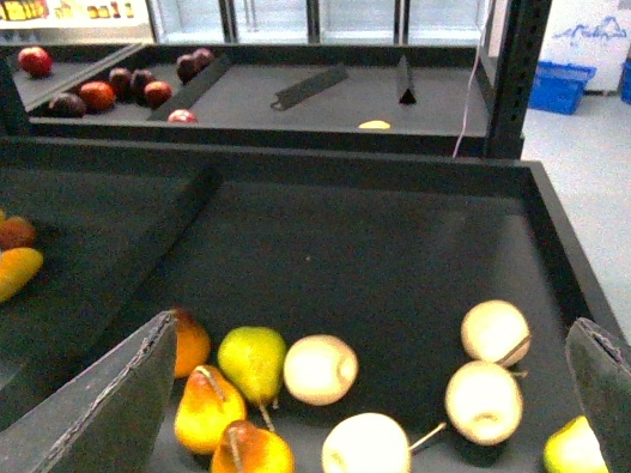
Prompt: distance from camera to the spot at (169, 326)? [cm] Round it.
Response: 10 cm.

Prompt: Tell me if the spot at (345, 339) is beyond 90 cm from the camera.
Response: No.

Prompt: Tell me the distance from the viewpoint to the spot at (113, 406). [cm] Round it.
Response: 8 cm.

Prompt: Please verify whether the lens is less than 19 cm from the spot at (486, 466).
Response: No.

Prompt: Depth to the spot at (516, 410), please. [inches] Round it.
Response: 19 in.

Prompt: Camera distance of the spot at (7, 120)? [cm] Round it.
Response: 106 cm.

